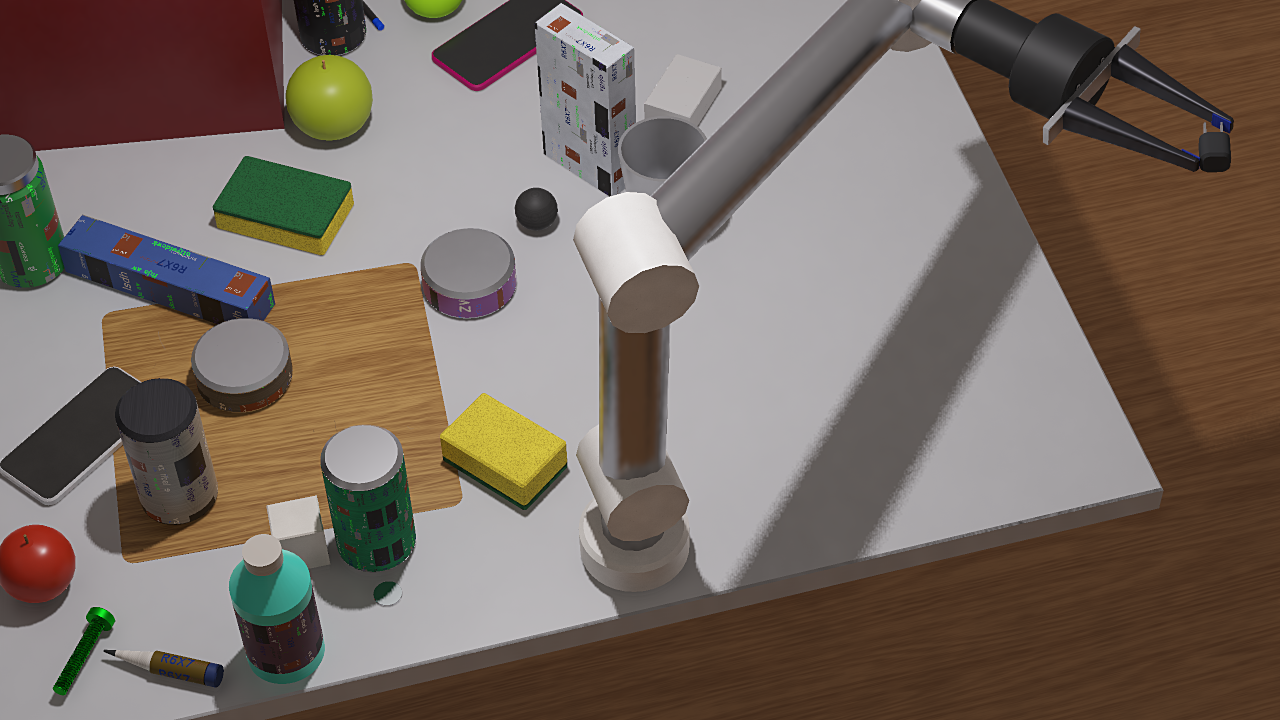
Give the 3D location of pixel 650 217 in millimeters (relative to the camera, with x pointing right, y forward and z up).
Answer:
(7, 1722, 102)

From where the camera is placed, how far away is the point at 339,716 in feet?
9.168

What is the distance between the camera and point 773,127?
182.7 cm

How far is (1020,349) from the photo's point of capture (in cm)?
213.5

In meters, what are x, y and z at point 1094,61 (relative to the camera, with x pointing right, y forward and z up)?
(0.360, 1.914, 0.236)

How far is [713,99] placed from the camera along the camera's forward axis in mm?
2337

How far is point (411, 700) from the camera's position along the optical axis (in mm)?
2806

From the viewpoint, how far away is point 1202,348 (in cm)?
312.0

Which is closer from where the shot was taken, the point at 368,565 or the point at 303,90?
the point at 368,565

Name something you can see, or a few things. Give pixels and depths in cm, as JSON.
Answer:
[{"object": "phone", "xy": [494, 43], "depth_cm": 238.4}, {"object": "block", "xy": [300, 529], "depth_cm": 196.4}]

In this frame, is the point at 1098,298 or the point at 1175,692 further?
the point at 1098,298

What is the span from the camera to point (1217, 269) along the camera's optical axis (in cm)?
320.5

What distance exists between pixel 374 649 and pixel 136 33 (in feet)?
2.112

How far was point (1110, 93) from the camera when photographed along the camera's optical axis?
3419mm

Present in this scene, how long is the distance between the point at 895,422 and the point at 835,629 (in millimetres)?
816

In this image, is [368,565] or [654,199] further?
[368,565]

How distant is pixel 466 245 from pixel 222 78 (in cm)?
29.9

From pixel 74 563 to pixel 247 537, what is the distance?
5.63 inches
